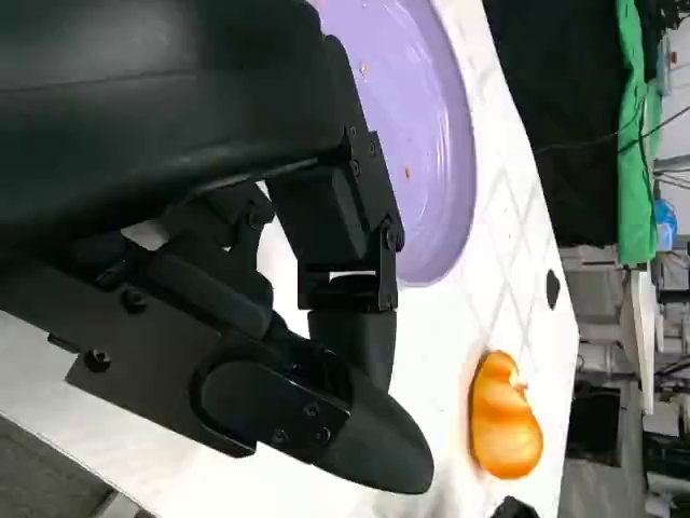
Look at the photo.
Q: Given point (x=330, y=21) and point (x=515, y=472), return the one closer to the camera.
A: point (x=330, y=21)
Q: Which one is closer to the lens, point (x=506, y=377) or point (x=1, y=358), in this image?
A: point (x=1, y=358)
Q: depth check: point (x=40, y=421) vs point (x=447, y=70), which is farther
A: point (x=447, y=70)
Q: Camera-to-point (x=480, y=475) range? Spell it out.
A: three hundred eighty-six millimetres
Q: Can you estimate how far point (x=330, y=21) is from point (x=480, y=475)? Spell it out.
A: three hundred eighty-six millimetres
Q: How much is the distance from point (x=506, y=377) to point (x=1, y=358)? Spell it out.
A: three hundred fifty-nine millimetres
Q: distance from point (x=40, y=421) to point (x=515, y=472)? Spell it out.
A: three hundred forty-eight millimetres
